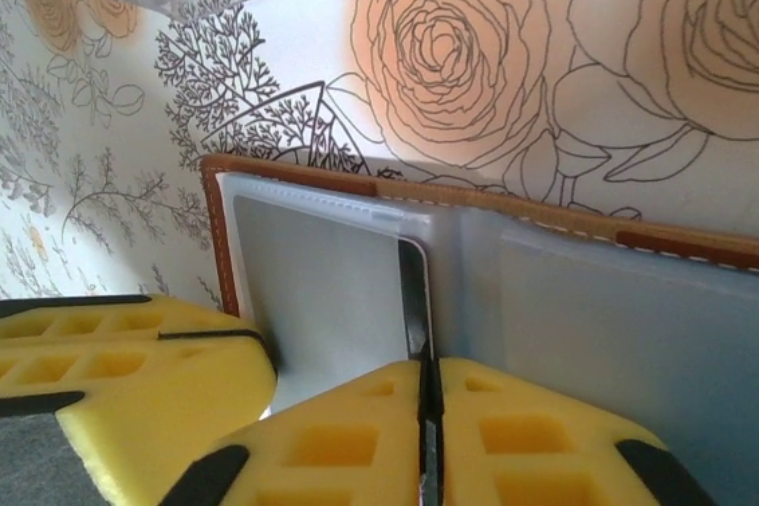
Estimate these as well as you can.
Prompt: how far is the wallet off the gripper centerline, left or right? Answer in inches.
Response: 1.4 to the right

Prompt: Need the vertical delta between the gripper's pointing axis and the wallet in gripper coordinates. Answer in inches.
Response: 1.0 up

